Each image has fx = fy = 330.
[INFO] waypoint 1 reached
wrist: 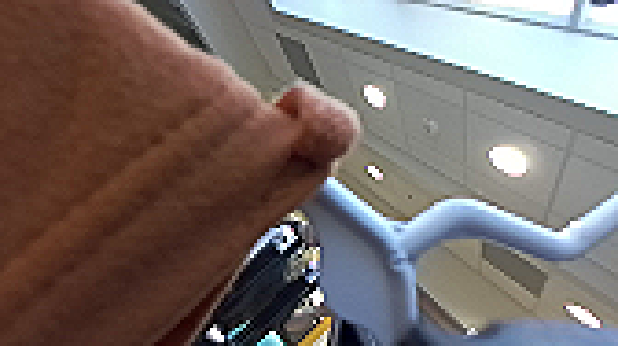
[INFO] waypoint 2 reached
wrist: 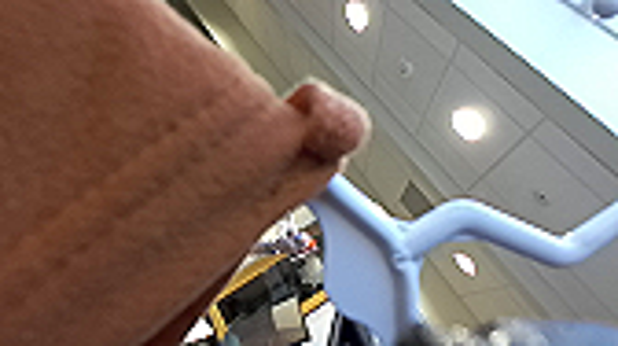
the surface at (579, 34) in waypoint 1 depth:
1.55 meters
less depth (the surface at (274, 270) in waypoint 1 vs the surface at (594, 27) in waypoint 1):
The surface at (274, 270) in waypoint 1
